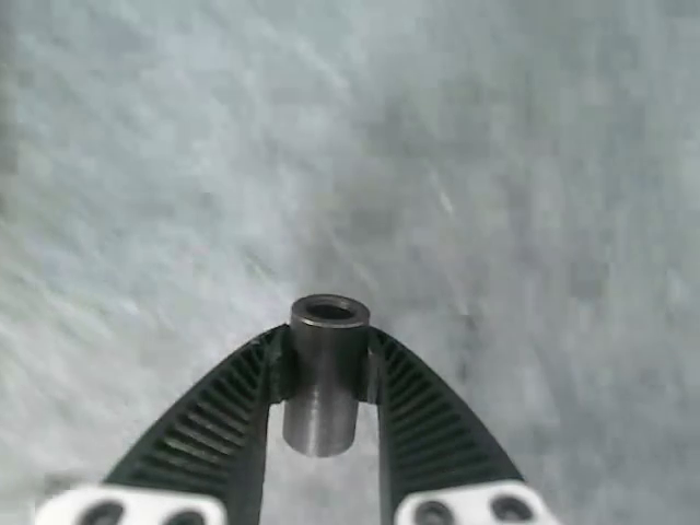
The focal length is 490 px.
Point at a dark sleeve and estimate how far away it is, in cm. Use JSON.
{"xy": [323, 410], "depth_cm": 11.8}
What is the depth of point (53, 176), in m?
0.13
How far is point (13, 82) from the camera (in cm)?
12.9
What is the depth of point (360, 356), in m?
0.12
